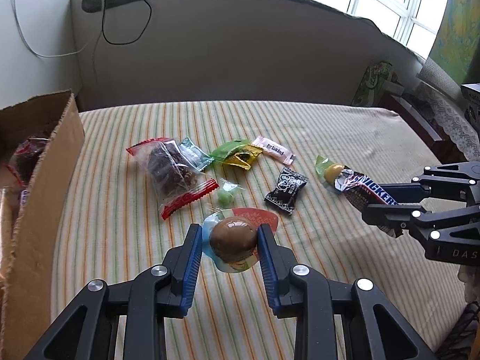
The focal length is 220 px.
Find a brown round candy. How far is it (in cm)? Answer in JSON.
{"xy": [233, 241], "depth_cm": 11.0}
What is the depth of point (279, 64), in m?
0.65
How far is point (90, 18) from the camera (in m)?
0.38
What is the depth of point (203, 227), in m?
0.12
